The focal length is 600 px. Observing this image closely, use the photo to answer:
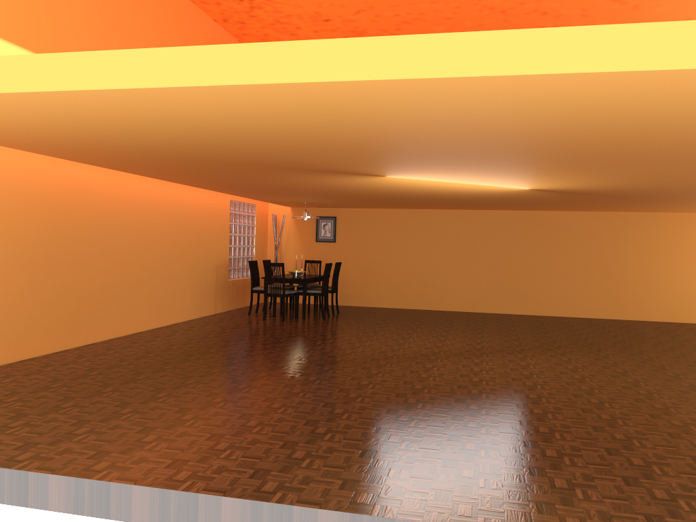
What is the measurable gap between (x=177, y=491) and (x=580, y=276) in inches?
334

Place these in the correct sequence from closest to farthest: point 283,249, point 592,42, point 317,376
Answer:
point 592,42, point 317,376, point 283,249

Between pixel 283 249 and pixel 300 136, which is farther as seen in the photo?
pixel 283 249

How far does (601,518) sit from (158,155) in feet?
12.4

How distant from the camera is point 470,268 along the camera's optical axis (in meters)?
10.1

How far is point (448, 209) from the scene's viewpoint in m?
10.0

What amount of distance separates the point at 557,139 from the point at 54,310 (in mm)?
4582

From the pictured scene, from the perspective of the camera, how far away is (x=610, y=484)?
9.08ft

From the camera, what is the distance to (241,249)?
32.2 ft

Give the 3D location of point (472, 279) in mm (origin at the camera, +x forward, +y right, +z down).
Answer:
(10119, 2082, 314)

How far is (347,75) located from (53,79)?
4.39ft

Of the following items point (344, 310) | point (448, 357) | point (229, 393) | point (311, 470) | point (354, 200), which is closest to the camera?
point (311, 470)

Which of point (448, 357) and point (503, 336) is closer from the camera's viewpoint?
point (448, 357)

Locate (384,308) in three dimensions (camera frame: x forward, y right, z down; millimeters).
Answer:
(10261, 619, 816)

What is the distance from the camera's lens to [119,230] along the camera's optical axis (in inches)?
256

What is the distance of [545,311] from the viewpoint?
9865mm

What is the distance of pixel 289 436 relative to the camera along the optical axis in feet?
11.0

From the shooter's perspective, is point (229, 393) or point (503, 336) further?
point (503, 336)

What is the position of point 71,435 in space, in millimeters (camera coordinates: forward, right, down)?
(3256, -1492, 942)

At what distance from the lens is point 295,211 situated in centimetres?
1079

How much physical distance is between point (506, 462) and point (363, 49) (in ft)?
6.85

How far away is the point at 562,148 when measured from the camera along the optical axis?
3.80 m

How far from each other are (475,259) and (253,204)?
3857 mm
